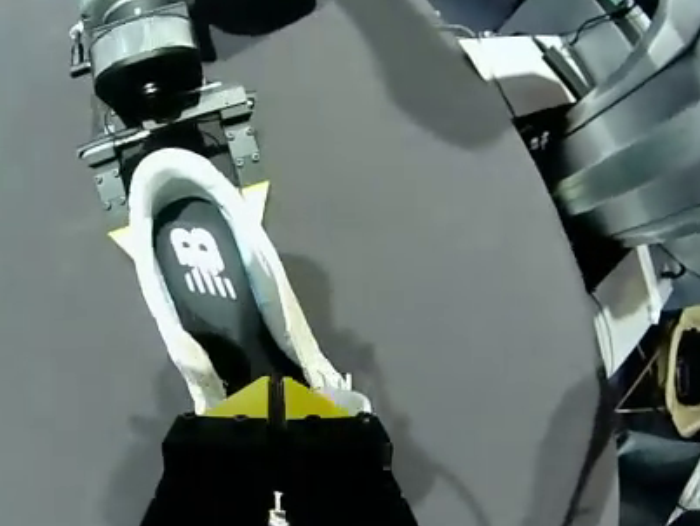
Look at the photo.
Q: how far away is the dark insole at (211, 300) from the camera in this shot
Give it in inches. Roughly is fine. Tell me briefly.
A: The camera is separated from the dark insole at (211, 300) by 10 in.
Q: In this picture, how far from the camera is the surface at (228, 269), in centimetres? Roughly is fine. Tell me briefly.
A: The distance from the camera to the surface at (228, 269) is 25 cm.
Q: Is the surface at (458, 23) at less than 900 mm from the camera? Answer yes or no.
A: no
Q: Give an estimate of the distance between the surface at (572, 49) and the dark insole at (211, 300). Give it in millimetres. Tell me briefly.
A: Between the surface at (572, 49) and the dark insole at (211, 300), the distance is 1149 mm.
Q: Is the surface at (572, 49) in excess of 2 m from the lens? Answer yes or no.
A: no
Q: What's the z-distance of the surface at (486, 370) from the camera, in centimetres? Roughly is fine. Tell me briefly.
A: Relative to the camera, the surface at (486, 370) sits at a depth of 33 cm.
